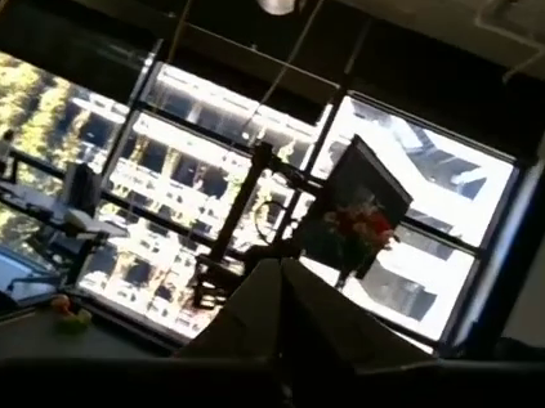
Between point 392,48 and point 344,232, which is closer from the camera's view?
point 344,232

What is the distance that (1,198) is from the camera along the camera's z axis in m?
1.891

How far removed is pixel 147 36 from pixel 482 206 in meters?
2.596

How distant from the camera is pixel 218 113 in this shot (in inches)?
114.16

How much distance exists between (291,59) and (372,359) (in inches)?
114.86

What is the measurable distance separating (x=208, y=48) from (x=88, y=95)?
91.8cm

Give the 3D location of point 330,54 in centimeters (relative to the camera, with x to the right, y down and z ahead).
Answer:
(37.5, -98.6, 281.3)

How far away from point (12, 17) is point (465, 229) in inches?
139.18

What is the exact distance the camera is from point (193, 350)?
60 millimetres

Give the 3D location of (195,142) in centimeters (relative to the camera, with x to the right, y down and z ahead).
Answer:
(-54.7, -43.3, 290.1)

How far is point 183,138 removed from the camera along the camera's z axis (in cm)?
289.8

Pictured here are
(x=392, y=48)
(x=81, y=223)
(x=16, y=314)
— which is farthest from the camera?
(x=392, y=48)

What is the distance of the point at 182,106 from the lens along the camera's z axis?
9.496ft

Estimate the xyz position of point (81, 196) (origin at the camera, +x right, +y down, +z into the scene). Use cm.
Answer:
(-124.1, -5.1, 261.0)

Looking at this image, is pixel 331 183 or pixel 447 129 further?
pixel 447 129

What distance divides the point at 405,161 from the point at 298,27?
3.779ft

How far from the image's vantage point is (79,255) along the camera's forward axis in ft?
7.022

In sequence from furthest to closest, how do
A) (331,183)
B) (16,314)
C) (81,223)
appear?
(81,223), (331,183), (16,314)

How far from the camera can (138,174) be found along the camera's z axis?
2.884 meters

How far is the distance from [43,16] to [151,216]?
164.7 cm

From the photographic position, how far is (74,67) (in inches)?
112.82

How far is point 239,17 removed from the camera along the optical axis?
2802mm

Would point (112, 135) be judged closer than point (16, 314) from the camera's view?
No
